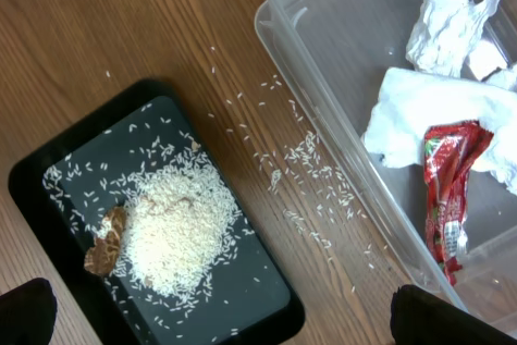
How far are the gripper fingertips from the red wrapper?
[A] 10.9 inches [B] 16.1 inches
A
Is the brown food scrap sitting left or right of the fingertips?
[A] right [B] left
B
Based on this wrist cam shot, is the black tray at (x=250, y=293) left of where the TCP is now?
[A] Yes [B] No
B
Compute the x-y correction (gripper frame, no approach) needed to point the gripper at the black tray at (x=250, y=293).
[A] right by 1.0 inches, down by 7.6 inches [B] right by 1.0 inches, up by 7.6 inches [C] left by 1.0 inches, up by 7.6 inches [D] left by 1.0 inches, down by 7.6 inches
A
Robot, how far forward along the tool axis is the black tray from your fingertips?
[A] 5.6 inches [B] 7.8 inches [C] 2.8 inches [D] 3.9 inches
B
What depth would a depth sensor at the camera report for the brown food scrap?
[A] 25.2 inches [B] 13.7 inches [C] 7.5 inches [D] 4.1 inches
B
